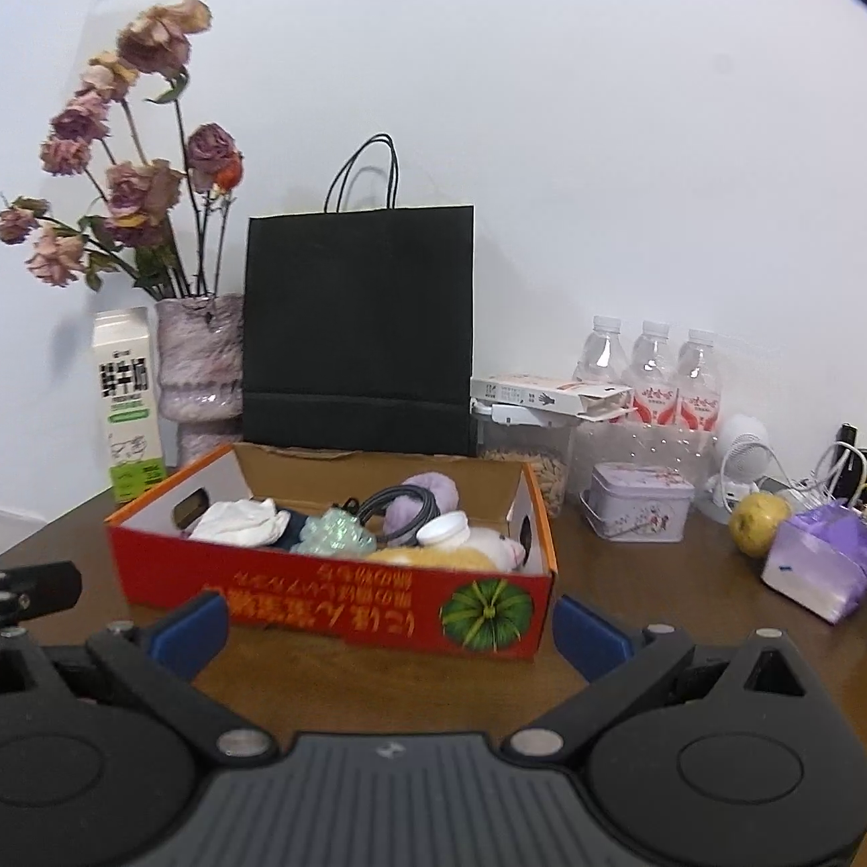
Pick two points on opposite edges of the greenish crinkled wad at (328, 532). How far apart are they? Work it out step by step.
Physical span: about 5.5 cm
Opposite edges: (301, 530), (374, 536)
Span in the image = sqrt((374 - 301)^2 + (536 - 530)^2) = 73 px
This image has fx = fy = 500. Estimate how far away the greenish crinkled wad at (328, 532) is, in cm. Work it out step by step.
Depth = focal length * physical span / span in the image = 500 * 5.5 / 73 = 37.7 cm
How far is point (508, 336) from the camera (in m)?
0.574
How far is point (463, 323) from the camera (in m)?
0.462
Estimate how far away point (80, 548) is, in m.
0.443
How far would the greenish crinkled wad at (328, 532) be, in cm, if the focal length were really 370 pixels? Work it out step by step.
Depth = focal length * physical span / span in the image = 370 * 5.5 / 73 = 27.9 cm
